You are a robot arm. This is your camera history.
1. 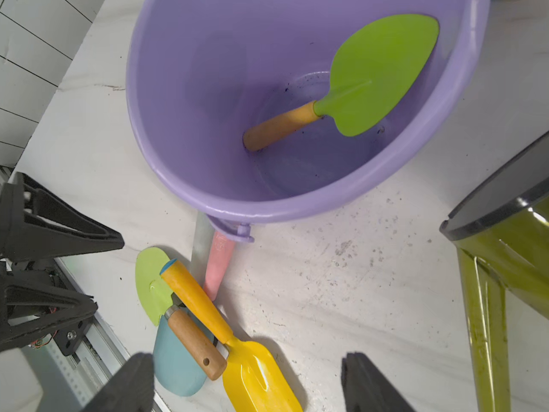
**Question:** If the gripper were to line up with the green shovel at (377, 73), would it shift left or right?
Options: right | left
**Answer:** right

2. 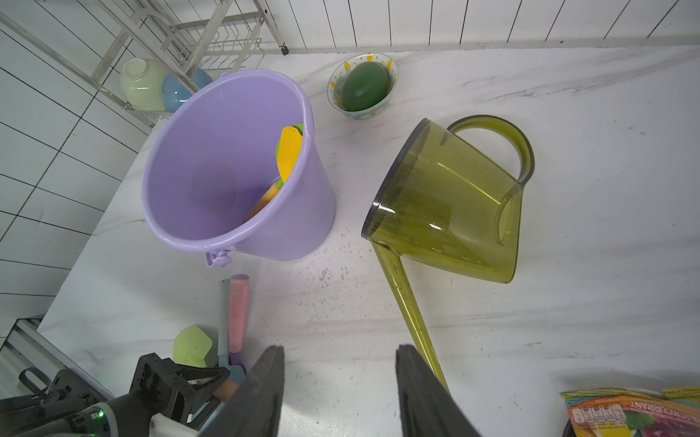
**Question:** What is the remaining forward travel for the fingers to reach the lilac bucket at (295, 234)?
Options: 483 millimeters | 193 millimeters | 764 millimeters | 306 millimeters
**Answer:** 193 millimeters

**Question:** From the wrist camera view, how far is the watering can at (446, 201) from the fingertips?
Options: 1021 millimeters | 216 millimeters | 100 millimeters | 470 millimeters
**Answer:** 216 millimeters

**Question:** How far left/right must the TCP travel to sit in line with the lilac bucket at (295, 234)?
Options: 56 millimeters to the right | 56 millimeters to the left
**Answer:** 56 millimeters to the left

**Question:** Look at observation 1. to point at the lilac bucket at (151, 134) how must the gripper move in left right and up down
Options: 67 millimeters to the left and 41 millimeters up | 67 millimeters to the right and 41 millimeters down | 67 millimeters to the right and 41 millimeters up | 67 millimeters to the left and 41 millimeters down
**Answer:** 67 millimeters to the left and 41 millimeters up

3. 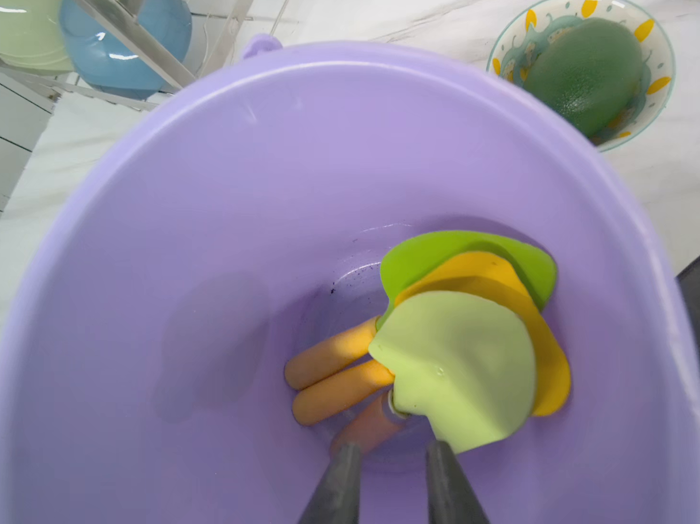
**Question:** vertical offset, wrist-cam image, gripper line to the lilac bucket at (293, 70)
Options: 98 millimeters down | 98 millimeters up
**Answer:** 98 millimeters up

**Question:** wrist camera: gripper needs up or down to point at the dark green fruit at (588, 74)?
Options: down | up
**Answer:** up

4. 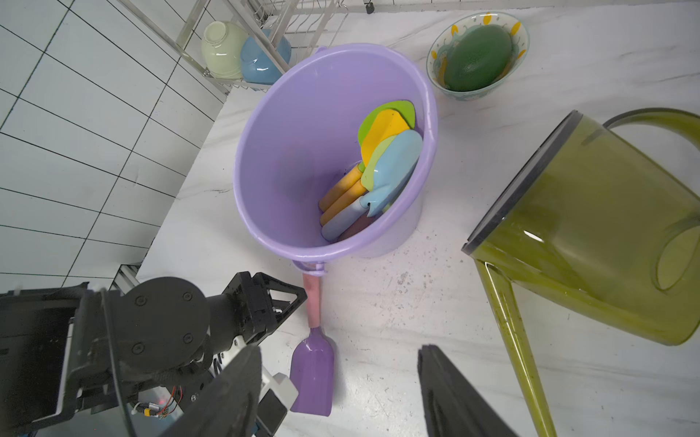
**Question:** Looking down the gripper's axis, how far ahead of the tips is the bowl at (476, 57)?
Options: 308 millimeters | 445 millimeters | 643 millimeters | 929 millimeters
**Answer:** 308 millimeters

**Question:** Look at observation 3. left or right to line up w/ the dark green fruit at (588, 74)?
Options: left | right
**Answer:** right

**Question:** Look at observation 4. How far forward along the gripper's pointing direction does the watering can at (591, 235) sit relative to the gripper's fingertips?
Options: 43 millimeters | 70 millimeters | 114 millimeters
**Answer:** 114 millimeters

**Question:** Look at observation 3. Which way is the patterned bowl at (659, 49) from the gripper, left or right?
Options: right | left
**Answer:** right

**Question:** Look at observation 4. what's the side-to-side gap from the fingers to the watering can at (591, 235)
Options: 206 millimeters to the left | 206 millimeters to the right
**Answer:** 206 millimeters to the right

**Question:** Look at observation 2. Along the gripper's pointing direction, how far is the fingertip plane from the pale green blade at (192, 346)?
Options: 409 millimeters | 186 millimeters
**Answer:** 186 millimeters

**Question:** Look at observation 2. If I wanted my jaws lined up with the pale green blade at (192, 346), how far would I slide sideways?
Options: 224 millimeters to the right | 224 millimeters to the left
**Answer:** 224 millimeters to the left

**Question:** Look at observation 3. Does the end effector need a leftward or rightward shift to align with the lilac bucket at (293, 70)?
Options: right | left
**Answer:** left

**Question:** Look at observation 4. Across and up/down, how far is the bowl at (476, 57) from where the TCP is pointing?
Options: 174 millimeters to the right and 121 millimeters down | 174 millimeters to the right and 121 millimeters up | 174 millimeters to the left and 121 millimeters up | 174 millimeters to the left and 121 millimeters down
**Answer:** 174 millimeters to the right and 121 millimeters up

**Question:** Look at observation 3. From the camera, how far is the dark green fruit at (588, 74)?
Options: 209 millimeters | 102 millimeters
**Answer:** 209 millimeters

